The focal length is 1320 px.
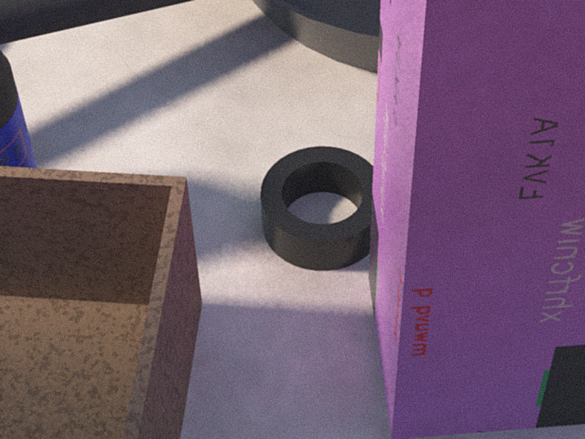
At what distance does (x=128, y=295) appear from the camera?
0.502 m

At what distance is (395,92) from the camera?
1.249 ft

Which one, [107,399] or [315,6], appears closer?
[107,399]

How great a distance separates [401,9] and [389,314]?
0.127 meters

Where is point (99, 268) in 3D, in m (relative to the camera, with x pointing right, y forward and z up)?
(-0.072, 0.489, -0.018)

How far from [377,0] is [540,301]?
9.46 inches

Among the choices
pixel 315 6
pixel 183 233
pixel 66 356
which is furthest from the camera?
pixel 315 6

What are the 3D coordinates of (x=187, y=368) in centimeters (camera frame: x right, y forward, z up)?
(-3.8, 48.0, -5.4)

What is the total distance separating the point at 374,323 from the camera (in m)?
0.502

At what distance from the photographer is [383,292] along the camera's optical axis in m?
0.459

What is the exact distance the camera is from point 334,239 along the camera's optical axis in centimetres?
50.3

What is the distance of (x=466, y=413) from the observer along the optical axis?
45.9cm

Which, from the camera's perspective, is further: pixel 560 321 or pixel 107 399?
pixel 107 399

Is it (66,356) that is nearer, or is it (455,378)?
(455,378)

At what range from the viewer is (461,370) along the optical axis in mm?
437

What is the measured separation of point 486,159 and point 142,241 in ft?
0.530

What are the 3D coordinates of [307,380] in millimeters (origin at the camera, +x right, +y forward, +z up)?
(6, 486, -59)

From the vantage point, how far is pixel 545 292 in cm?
40.5

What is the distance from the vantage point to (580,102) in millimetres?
340

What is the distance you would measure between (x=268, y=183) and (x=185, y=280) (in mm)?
75

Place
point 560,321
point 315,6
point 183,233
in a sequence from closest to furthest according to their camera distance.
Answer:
1. point 560,321
2. point 183,233
3. point 315,6

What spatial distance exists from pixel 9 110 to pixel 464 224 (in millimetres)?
185

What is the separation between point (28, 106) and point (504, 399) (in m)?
0.251
